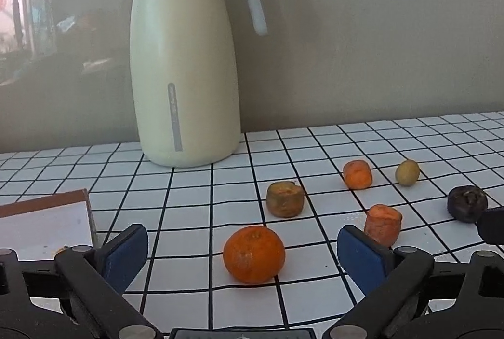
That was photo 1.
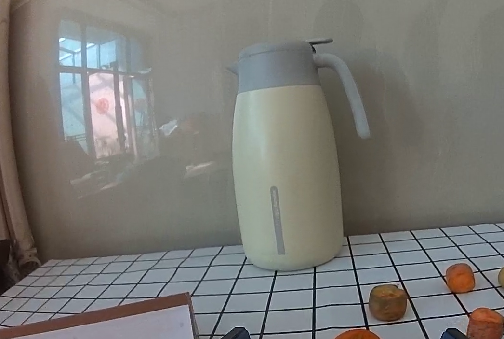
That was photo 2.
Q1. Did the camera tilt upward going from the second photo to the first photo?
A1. No

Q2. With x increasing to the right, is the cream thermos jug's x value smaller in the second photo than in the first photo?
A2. No

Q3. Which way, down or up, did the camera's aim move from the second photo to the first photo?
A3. Down

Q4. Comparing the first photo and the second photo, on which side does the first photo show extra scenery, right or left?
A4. Right

